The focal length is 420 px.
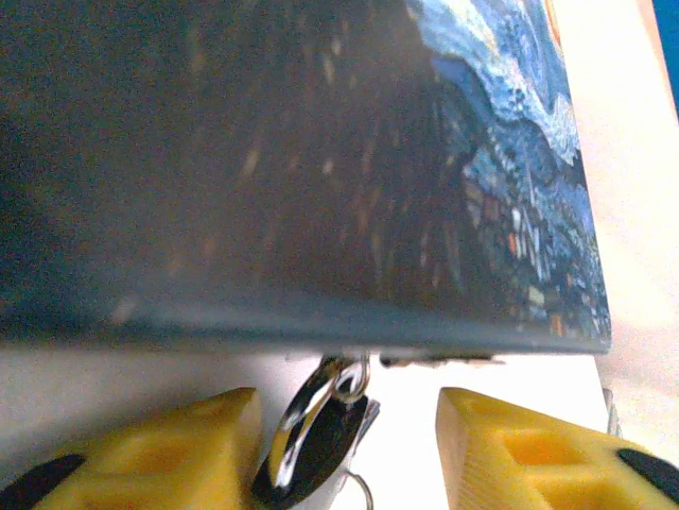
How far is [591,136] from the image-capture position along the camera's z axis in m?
0.502

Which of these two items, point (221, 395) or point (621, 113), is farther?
point (621, 113)

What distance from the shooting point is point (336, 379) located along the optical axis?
9.0 centimetres

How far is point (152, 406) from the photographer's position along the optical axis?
0.293ft

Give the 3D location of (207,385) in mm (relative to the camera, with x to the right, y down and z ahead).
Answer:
(-32, 32, 101)

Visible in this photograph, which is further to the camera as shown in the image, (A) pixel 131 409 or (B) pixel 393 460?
(B) pixel 393 460

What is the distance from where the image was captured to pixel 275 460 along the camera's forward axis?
0.082m

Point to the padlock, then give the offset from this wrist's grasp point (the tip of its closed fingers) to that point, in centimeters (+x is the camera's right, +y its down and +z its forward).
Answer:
(316, 452), offset (-0.7, 0.7, -0.5)

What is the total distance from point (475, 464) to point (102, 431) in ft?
0.229

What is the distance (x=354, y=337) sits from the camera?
0.181ft

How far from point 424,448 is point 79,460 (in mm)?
140

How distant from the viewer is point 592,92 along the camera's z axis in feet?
1.614

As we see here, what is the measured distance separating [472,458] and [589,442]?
0.063 feet

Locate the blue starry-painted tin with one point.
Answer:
(318, 159)

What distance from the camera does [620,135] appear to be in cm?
48.6

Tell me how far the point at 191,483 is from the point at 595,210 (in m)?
0.576

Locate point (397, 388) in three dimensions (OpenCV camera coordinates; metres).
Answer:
(0.022, 0.052, 0.163)

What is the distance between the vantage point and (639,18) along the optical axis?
45.6cm

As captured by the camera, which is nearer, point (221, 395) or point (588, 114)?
point (221, 395)
